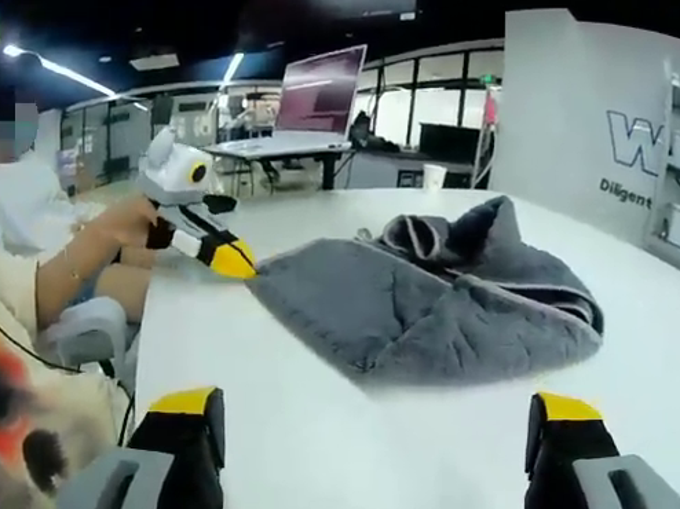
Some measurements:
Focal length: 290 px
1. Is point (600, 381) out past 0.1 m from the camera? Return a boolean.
true
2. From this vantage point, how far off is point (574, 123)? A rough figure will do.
I'd estimate 170 cm.
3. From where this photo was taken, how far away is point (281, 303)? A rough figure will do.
Somewhere near 26 cm.
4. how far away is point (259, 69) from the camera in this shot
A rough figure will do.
Approximately 463 cm.
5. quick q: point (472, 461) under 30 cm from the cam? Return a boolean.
true
